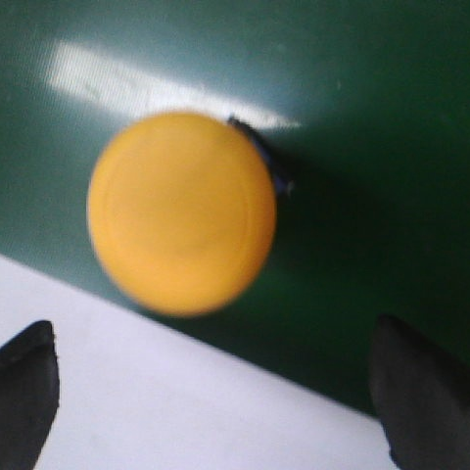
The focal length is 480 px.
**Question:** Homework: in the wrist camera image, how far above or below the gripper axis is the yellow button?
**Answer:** I'd say 4.1 cm up.

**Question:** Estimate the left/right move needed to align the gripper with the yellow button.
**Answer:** 0.9 cm left, more or less.

